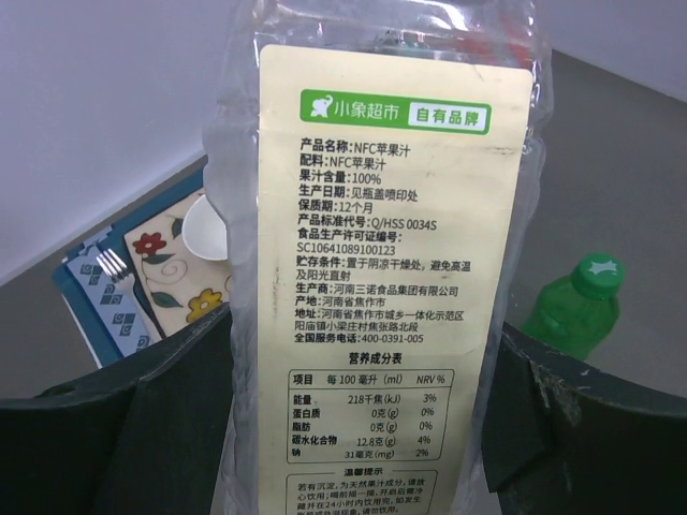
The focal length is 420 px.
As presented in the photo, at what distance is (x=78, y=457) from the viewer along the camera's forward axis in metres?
0.061

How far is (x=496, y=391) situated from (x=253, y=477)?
6.5 centimetres

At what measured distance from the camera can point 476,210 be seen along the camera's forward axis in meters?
0.083

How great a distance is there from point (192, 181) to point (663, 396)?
65.0 cm

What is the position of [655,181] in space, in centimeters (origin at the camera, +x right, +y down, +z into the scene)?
(37.9, -9.5, 51.3)

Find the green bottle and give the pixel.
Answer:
(574, 311)

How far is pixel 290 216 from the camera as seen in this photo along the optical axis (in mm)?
81

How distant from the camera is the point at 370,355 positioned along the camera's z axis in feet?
0.301

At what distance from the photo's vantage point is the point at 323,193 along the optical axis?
3.16 inches

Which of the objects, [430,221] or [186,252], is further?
[186,252]

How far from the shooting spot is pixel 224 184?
8.1 cm

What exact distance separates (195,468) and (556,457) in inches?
3.28

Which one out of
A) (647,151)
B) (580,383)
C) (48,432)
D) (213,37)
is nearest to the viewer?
(48,432)

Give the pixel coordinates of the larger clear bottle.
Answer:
(377,215)

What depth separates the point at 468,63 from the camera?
0.248 ft

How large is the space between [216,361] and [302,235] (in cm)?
5.7

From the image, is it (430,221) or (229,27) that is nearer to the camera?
(430,221)

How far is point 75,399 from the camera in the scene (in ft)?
0.220

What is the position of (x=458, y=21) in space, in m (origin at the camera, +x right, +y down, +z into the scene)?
(0.020, -0.043, 0.076)
